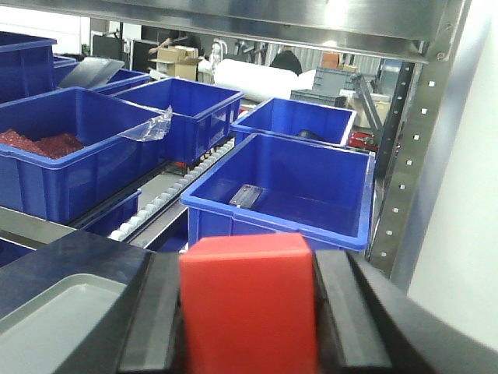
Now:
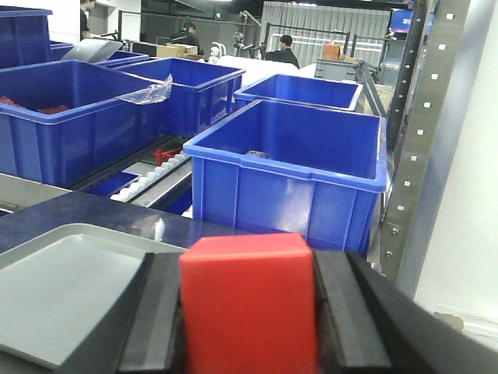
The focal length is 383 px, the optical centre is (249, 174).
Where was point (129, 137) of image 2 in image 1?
[129, 168]
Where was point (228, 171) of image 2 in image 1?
[221, 222]
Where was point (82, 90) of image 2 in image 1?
[85, 120]
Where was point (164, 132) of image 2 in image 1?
[163, 158]
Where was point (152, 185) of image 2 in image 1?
[151, 221]
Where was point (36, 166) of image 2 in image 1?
[41, 205]
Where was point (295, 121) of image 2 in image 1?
[288, 155]
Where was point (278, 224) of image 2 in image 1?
hidden
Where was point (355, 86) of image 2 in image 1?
[349, 113]
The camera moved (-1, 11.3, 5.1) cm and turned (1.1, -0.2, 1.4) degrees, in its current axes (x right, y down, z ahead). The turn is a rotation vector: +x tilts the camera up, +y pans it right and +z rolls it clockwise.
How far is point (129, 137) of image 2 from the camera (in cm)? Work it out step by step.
Match in image 1: (129, 168)
Lens distortion: small
With the camera's turn undone = (129, 168) rotated by (-1.1, 0.2, -1.4) degrees = (130, 178)
Shift in y = 178 − 137 = 41 px
Pixels from centre = 178 − 174 = 4 px
Depth = (focal length × move down − pixels from centre × move ahead) ÷ shift = (383 × 11.3 − 4 × 5.1) ÷ 41 = (4327.9 − 20.4) ÷ 41 = 4307.5 ÷ 41 = 105.1 cm
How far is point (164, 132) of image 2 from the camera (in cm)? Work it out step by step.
Match in image 1: (163, 158)
Lens distortion: small
With the camera's turn undone = (163, 158) rotated by (-1.1, 0.2, -1.4) degrees = (164, 167)
Shift in y = 167 − 132 = 35 px
Pixels from centre = 167 − 174 = -7 px
Depth = (focal length × move down − pixels from centre × move ahead) ÷ shift = (383 × 11.3 − (-7) × 5.1) ÷ 35 = (4327.9 − (-35.7)) ÷ 35 = 4363.6 ÷ 35 = 124.7 cm
